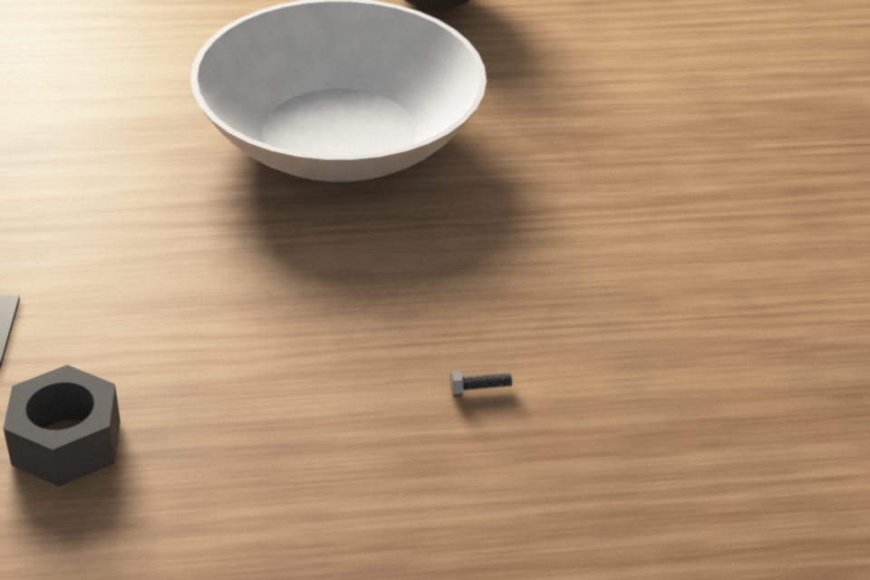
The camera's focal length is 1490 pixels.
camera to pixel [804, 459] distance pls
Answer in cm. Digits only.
57.8

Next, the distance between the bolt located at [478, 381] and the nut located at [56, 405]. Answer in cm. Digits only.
16.4

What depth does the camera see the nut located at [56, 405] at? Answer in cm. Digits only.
57.3

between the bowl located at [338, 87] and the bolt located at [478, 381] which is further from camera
bowl

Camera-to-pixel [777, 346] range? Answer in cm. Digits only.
62.7

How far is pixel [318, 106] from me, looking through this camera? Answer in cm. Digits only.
74.2

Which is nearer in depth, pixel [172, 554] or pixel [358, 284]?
pixel [172, 554]

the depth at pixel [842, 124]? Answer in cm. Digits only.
75.4

